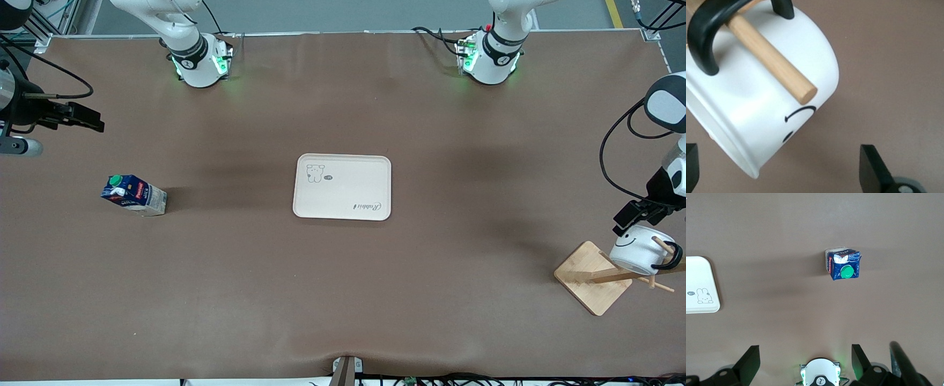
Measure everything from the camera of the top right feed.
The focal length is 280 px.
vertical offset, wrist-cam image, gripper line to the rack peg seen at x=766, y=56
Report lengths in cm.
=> up: 6.6
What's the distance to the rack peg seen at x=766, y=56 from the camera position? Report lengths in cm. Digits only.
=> 11.7
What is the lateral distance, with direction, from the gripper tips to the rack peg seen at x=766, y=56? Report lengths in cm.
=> left: 0.2
